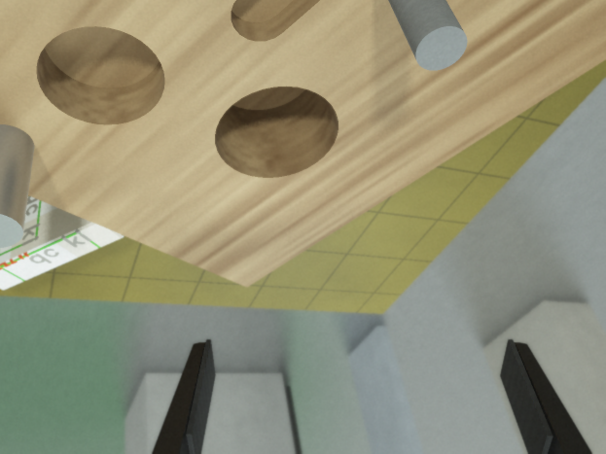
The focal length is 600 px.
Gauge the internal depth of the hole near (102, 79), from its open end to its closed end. 1.6cm
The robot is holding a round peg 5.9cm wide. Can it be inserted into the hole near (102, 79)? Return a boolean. false
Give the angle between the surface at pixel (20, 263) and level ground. 1°
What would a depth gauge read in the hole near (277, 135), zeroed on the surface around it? 3.4cm
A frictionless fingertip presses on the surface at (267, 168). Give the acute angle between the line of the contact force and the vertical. 90°
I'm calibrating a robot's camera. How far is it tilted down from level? 36°
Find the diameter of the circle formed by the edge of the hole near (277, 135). 3.9cm
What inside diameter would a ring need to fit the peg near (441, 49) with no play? 1.1cm
